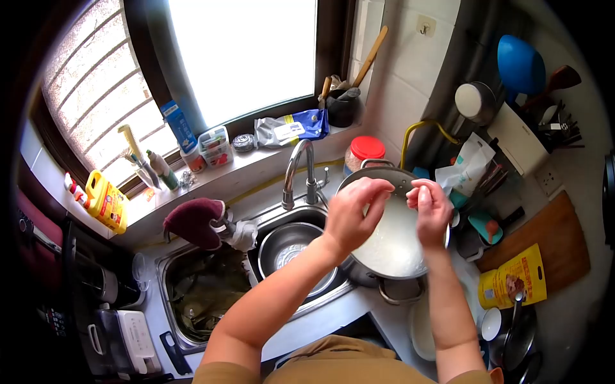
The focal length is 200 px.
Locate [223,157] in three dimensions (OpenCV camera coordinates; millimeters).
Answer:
(-294, -132, 555)

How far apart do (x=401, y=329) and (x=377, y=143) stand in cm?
60.1

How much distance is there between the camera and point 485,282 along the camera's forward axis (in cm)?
51.4

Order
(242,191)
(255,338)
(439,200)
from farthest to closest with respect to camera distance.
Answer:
1. (242,191)
2. (439,200)
3. (255,338)

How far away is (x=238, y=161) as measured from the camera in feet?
1.972

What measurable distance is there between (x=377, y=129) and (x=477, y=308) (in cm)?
78.3

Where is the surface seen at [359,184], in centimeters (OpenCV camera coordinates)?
(5.5, -2.0, 26.0)

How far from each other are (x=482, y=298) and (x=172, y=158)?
49.57 inches

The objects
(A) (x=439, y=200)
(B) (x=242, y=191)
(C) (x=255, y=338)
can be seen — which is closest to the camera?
(C) (x=255, y=338)

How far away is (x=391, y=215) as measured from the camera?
57.8 cm

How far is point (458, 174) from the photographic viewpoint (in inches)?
19.07

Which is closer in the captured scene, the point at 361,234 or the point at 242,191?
the point at 361,234

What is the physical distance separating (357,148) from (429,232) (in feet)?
1.337

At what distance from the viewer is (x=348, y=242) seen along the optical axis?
0.847 ft

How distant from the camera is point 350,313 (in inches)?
20.50

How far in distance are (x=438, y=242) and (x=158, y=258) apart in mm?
854

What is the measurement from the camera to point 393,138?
65.8cm

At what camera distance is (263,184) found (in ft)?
2.195

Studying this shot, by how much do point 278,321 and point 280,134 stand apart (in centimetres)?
54.7

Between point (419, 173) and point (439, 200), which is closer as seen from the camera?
point (439, 200)

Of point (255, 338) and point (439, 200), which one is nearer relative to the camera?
point (255, 338)

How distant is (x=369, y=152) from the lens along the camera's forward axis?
59.5 cm

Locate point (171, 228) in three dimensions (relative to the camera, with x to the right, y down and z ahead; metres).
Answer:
(-0.341, 0.068, 0.361)
